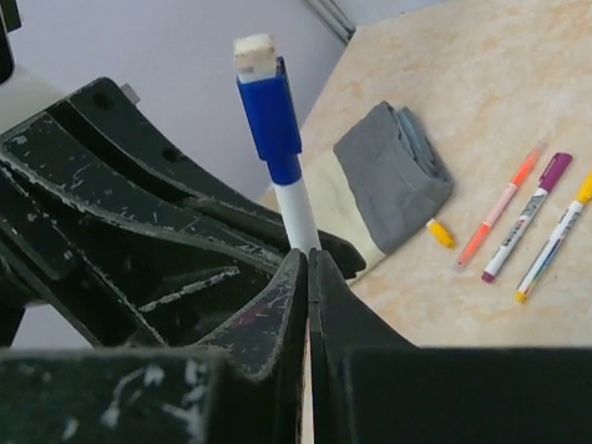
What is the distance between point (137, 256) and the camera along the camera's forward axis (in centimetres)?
18.3

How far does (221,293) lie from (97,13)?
0.686 meters

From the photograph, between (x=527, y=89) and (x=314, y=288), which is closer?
(x=314, y=288)

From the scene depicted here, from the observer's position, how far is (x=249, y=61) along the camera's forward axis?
0.376 ft

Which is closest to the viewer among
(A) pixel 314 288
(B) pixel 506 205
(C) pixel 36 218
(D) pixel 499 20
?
(A) pixel 314 288

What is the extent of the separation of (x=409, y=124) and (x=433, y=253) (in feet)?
0.632

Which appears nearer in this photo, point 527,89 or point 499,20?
point 527,89

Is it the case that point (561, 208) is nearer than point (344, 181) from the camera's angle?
Yes

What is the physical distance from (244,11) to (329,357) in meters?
0.863

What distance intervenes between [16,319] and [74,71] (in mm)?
541

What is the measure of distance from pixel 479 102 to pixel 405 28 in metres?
0.276

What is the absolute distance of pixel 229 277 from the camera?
170mm

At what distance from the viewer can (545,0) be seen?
56.8 centimetres

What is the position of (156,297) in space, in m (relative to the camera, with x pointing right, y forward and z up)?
(-0.051, 0.185, -0.028)

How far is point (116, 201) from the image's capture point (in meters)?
0.165

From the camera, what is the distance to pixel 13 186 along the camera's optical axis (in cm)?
16.6

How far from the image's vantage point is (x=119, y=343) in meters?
0.190

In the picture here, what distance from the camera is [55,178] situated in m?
0.161

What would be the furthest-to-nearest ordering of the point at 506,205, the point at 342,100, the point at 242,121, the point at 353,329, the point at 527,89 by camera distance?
the point at 242,121 > the point at 342,100 > the point at 527,89 > the point at 506,205 > the point at 353,329

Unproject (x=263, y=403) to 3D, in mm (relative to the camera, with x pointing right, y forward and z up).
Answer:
(-3, 46, -17)

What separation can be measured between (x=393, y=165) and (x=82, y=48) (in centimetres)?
48.7

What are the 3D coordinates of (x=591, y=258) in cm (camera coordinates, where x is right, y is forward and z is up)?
(23.7, 37.9, -3.0)

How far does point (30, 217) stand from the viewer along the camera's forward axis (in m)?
0.167
